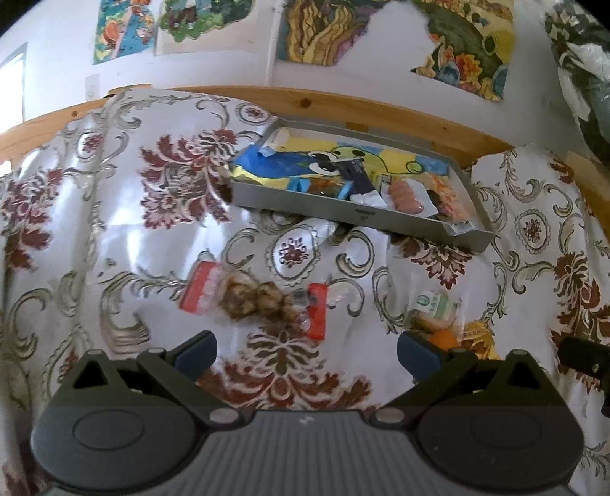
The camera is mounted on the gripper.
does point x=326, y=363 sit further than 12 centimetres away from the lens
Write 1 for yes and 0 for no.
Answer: 1
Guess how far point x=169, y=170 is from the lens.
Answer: 32.6 centimetres
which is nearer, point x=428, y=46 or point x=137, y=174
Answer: Point x=137, y=174
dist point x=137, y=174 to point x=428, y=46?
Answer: 60.8 centimetres
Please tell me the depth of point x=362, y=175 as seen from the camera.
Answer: 39.7 centimetres
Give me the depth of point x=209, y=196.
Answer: 33.5 centimetres
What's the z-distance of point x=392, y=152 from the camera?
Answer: 49.6 centimetres
